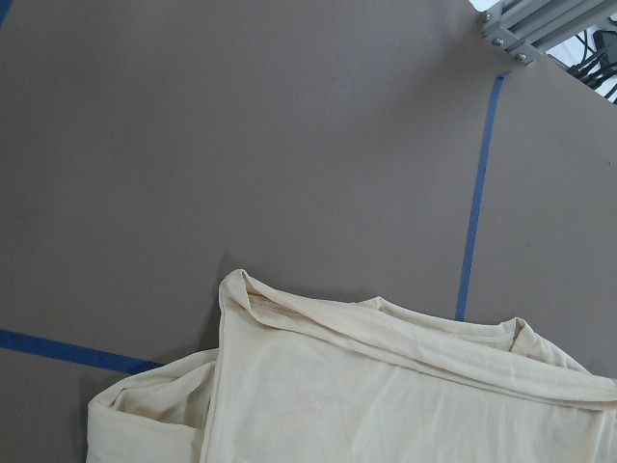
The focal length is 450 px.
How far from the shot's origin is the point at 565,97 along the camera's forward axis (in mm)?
499

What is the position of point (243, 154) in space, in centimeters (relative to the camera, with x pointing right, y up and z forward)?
(-4.9, 5.9, 33.3)

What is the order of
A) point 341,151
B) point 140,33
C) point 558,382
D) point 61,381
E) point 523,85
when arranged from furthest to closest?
point 523,85, point 558,382, point 341,151, point 140,33, point 61,381

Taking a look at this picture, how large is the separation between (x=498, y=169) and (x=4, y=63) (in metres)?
0.413

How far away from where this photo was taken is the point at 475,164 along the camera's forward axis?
429mm

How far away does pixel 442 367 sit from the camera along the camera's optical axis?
377 millimetres

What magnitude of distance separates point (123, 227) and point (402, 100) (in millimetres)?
259

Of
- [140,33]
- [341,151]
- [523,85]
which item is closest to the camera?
[140,33]

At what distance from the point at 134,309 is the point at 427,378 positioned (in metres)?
0.235

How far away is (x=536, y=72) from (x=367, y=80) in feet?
0.723

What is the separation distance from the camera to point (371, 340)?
0.353m

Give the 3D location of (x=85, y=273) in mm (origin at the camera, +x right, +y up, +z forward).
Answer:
(-139, -25, 279)

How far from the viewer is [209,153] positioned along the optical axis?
1.060 ft

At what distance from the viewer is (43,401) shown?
26.2 centimetres

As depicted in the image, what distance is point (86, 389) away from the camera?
272mm

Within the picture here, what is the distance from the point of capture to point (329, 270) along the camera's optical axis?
35.0 cm

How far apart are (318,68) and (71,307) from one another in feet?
0.839

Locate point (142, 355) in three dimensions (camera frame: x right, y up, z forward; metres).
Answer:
(-0.107, -0.078, 0.288)

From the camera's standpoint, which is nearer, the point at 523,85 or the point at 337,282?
the point at 337,282

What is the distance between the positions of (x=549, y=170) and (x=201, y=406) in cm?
41.3

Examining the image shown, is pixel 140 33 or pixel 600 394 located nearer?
pixel 140 33

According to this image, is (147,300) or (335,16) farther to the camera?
(335,16)

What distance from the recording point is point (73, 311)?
0.274 m
